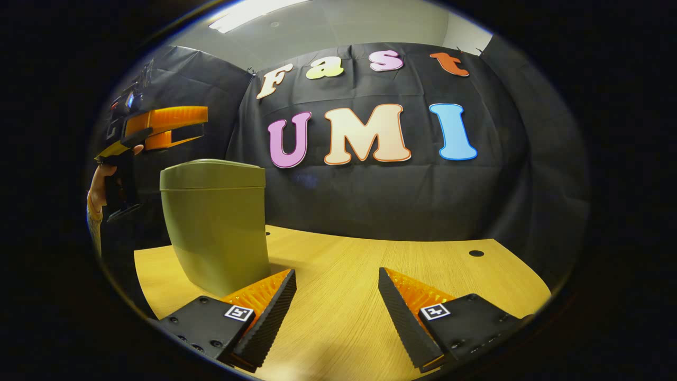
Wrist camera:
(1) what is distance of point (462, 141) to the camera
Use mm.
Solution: Around 519 mm.
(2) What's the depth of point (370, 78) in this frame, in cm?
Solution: Roughly 65.7 cm.
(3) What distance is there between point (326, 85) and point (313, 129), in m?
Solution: About 0.327 m, straight-line.
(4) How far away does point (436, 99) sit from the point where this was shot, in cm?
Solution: 54.5 cm.
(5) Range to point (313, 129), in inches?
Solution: About 30.6 in from the camera.
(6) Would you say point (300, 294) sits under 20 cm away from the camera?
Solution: Nope
